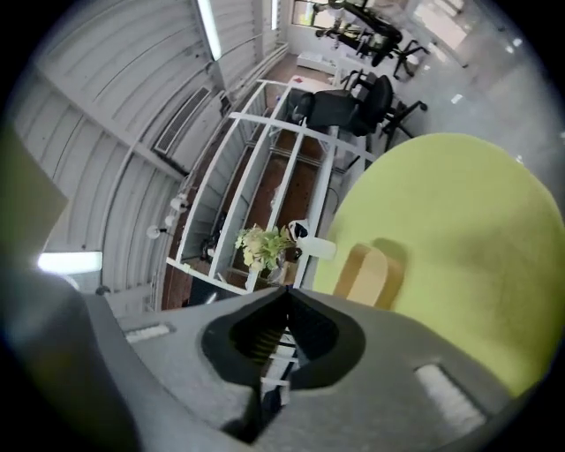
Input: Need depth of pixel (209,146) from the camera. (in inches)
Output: Approximately 82.9 in.
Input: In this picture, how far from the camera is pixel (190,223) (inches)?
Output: Approximately 52.6 in.
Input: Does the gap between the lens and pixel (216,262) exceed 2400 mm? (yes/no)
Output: No.
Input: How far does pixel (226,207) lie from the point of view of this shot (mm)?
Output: Approximately 2063 mm.
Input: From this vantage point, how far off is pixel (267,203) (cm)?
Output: Approximately 213.6 cm.
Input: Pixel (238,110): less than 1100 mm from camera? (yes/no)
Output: No.
